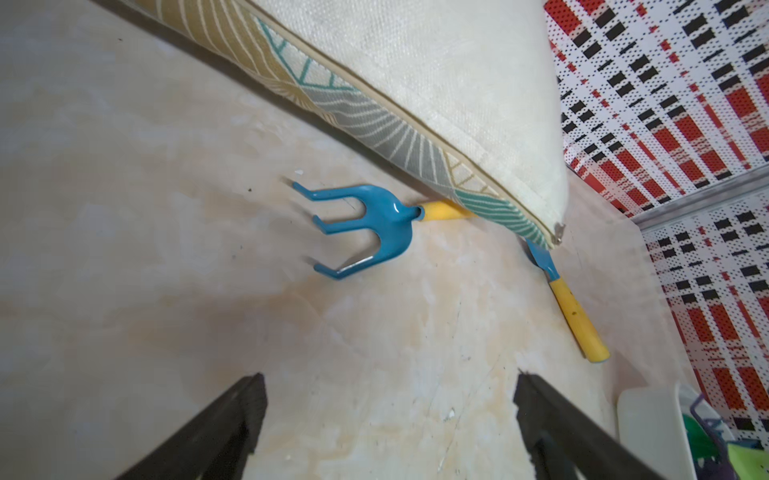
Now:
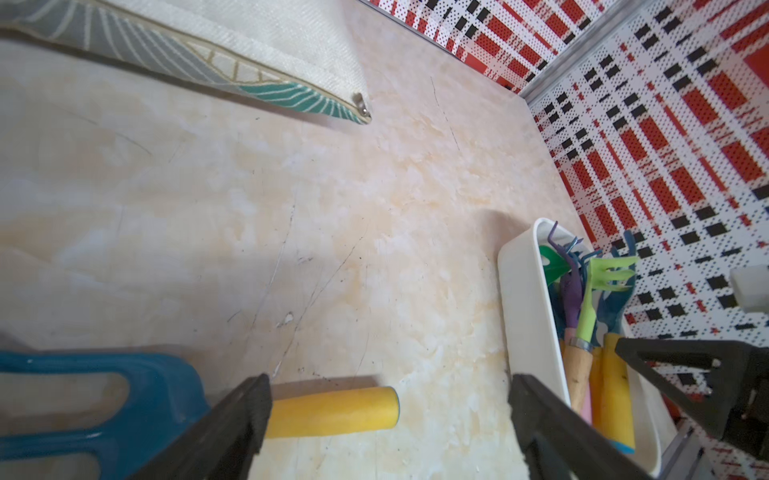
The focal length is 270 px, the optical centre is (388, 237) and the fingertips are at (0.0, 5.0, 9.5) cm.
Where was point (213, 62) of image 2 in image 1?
[453, 169]
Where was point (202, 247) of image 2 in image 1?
[402, 327]
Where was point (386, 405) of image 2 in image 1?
out of view
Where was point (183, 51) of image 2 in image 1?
[437, 157]
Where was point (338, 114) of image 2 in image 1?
[528, 235]
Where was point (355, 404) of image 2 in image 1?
out of view
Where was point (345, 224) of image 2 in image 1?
[494, 329]
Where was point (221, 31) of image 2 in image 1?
[478, 151]
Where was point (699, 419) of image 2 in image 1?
out of view
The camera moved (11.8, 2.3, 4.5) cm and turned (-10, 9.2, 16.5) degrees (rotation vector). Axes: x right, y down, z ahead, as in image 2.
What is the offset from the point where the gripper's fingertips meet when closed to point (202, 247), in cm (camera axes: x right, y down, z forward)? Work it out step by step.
Match in image 1: (402, 327)
Lens distortion: small
Corrected for the turn = (402, 327) rotated by (10, -9.2, -16.5) degrees = (377, 276)
Disparity in x = 377 - 202 = 175 px
Pixels from centre = 377 - 388 = -11 px
Depth = (focal length × move right - pixels from centre × move ahead) / disparity = (270 × 11.8 - (-11) × 4.5) / 175 = (3186 - (-49.5)) / 175 = 3235.5 / 175 = 18.5 cm
Right of the camera = (x - centre x) × depth / focal length = (202 - 388) × 18.5 / 270 = -12.7 cm
Down from the camera = (y - centre y) × depth / focal length = (247 - 237) × 18.5 / 270 = 0.7 cm
Offset = (right, down, depth) - fingertips = (-12.7, 0.7, 18.5) - (0.0, 5.0, 9.5) = (-12.7, -4.3, 9.0) cm
Between the fingers? no
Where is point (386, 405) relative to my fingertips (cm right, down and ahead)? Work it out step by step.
Match in image 1: out of view, so can't triangulate
Estimated depth ≈ 18.9 cm
Right of the camera ≈ -0.1 cm
Down from the camera ≈ 11.0 cm
Offset = (right, down, depth) - fingertips = (-0.1, 11.0, 18.9) - (0.0, 5.0, 9.5) = (-0.1, 6.0, 9.4) cm
Between the fingers? no
